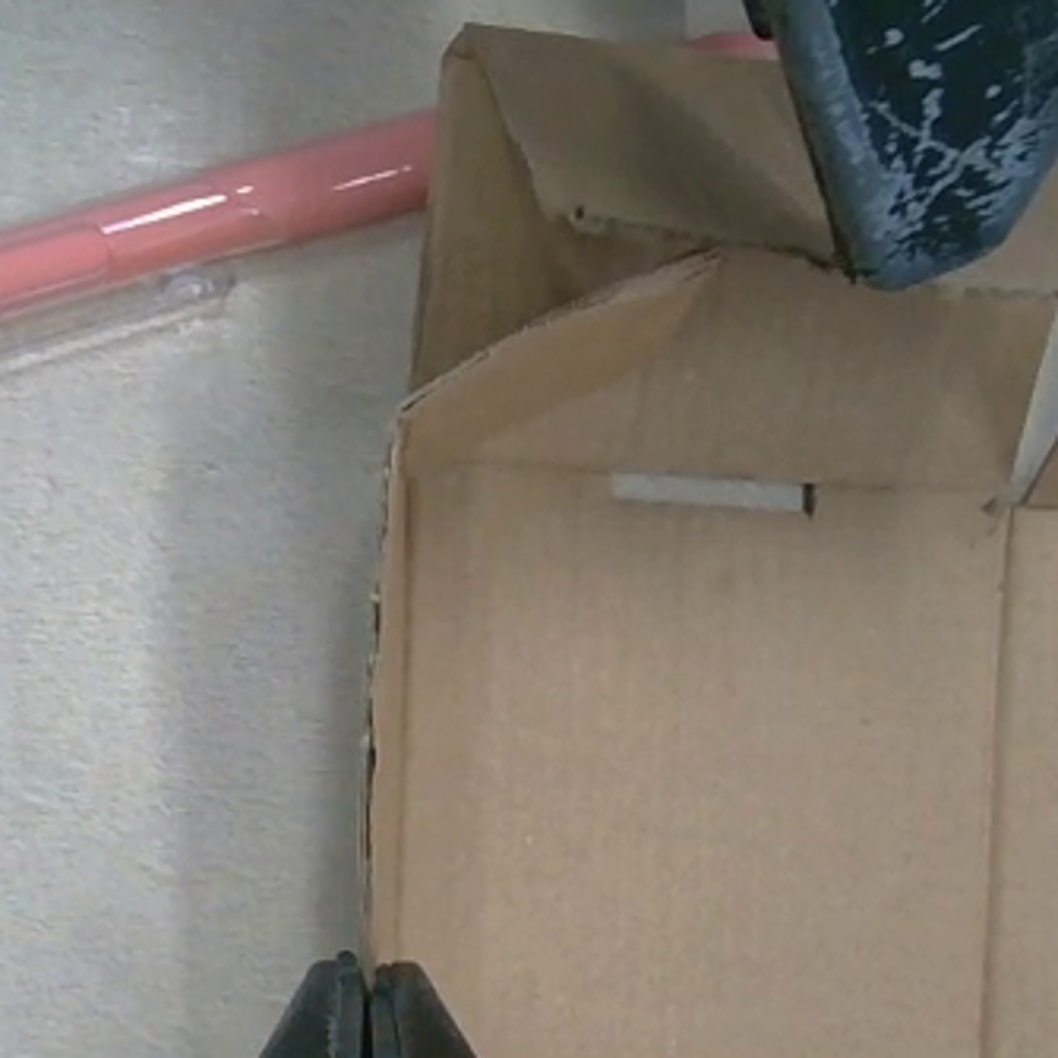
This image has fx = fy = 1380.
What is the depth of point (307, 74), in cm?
18.6
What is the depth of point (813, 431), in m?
0.18
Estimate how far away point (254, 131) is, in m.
0.18
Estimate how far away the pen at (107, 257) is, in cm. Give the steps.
Physical size ≈ 1.6 cm
Edge pixels: (94, 205), (126, 327)
Apparent size = √((126 - 94)² + (327 - 205)²) = 126 px
Depth = focal length × physical size / apparent size = 1380 × 1.6 / 126 = 17.5 cm
